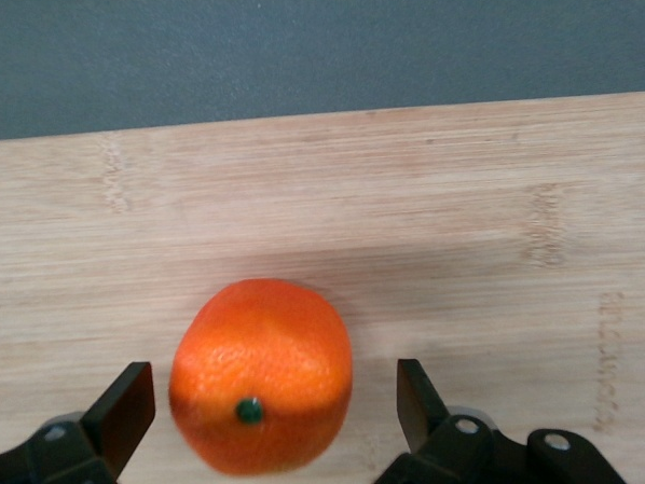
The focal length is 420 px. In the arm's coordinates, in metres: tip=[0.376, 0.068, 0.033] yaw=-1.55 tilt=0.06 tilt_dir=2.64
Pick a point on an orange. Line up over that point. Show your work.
Orange: at (262, 373)
Where the gripper would land: (276, 387)
Error right in the picture ≈ -0.002 m
Error up in the picture ≈ 0.021 m
Picture right, in the arm's axes = (cos(yaw), sin(yaw)) = (cos(-1.55), sin(-1.55)) = (0.021, -1.000)
Picture up, in the arm's axes = (-sin(yaw), cos(yaw)) = (1.000, 0.021)
Move = error right × picture right + error up × picture up = -0.002 × (0.021, -1.000) + 0.021 × (1.000, 0.021) = (0.021, 0.002) m
Target = tip + move = (0.376, 0.068) + (0.021, 0.002) = (0.397, 0.070) m
Length of the move = √(0.021² + 0.002²) = 0.021 m
Lined up to begin with (within 0.02 m)? 0.021 ≥ 0.02, so no
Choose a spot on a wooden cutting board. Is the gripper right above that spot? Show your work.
Wooden cutting board: at (470, 235)
Where the gripper would land: (276, 387)
Error right in the picture ≈ 0.082 m
Error up in the picture ≈ 0.056 m
Picture right, in the arm's axes = (cos(yaw), sin(yaw)) = (cos(-1.55), sin(-1.55)) = (0.021, -1.000)
Picture up, in the arm's axes = (-sin(yaw), cos(yaw)) = (1.000, 0.021)
Move = error right × picture right + error up × picture up = 0.082 × (0.021, -1.000) + 0.056 × (1.000, 0.021) = (0.058, -0.081) m
Target = tip + move = (0.376, 0.068) + (0.058, -0.081) = (0.434, -0.013) m
Length of the move = √(0.058² + (-0.081)²) = 0.100 m
Lined up (within 0.02 m)? 0.100 ≥ 0.02, so no
